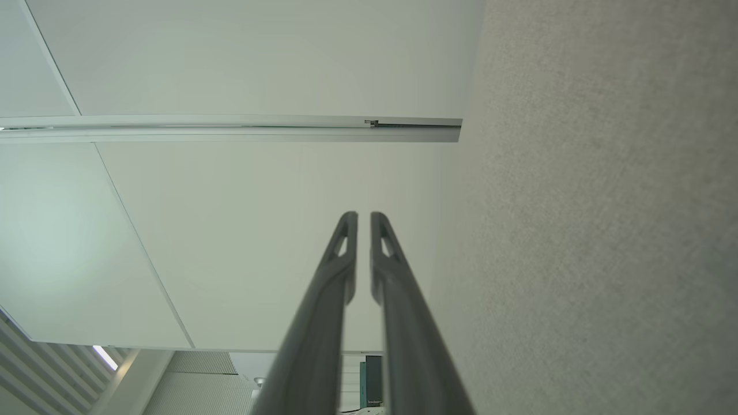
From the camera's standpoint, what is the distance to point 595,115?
6.30 inches

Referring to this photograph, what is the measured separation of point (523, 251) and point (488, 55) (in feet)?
0.741

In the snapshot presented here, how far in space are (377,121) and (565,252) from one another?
0.605 metres

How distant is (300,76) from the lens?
0.660 m

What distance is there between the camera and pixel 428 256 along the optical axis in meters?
0.960

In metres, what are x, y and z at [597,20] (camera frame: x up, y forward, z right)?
(0.108, 0.158, 0.137)

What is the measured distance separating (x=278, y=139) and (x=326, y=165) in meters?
0.143

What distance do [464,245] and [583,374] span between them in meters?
0.204

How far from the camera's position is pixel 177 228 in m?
0.896

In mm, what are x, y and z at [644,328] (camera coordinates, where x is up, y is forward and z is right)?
(-64, 133, 140)

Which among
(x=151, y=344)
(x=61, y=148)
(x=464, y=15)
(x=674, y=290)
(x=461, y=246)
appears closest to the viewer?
(x=674, y=290)

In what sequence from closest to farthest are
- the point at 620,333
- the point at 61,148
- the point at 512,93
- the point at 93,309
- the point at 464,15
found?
the point at 620,333 < the point at 512,93 < the point at 464,15 < the point at 61,148 < the point at 93,309

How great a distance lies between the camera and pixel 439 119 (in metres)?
0.720

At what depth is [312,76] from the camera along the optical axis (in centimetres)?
66.0

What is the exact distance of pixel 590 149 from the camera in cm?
16.4

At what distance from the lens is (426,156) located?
771 millimetres

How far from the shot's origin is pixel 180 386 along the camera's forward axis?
2.683 metres

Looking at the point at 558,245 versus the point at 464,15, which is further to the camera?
the point at 464,15

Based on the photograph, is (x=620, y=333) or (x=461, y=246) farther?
(x=461, y=246)

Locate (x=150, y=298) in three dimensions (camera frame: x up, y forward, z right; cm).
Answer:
(-38.0, 107.5, -85.6)

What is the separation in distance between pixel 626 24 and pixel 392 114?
1.939ft

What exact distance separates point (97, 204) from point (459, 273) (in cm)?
108.2

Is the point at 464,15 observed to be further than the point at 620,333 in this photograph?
Yes
